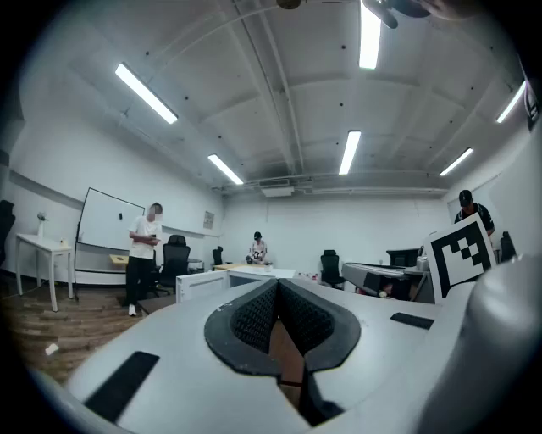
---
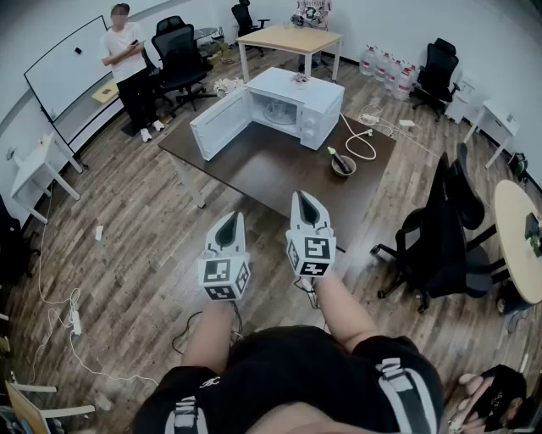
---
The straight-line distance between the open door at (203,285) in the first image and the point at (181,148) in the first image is 3.40 m.
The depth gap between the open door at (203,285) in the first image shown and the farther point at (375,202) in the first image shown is 2.80 m.
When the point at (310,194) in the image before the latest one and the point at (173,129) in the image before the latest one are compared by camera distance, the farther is the point at (310,194) in the image before the latest one.
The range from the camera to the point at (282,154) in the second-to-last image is 3.23 m.
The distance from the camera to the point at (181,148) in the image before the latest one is 2.54 m.
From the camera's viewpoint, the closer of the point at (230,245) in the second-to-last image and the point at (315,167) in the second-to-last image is the point at (315,167) in the second-to-last image.
